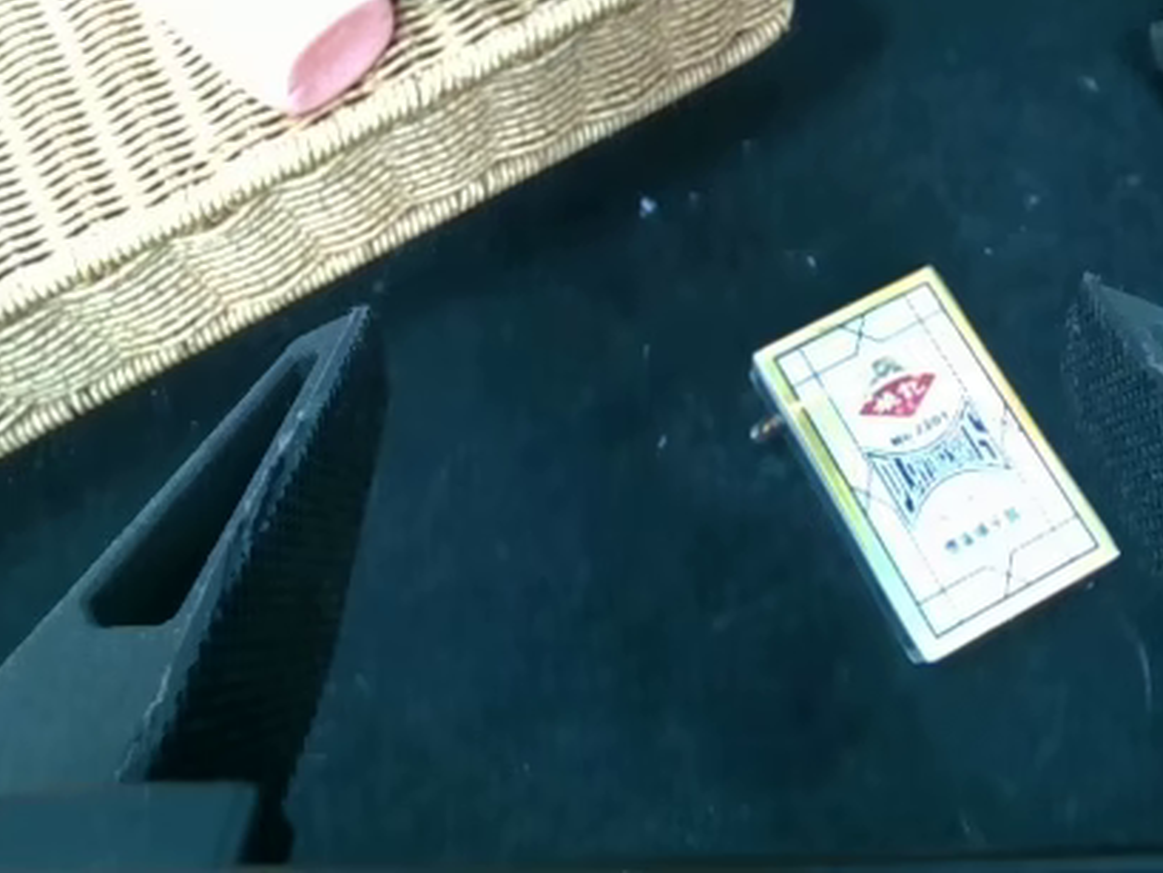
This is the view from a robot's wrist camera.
After exchanging the two side halves of this picture, would the left half contain the card box at column 934, row 459? yes
If you ran np.flipud on the photo, which side would the card box at column 934, row 459 appear on, right or left? right
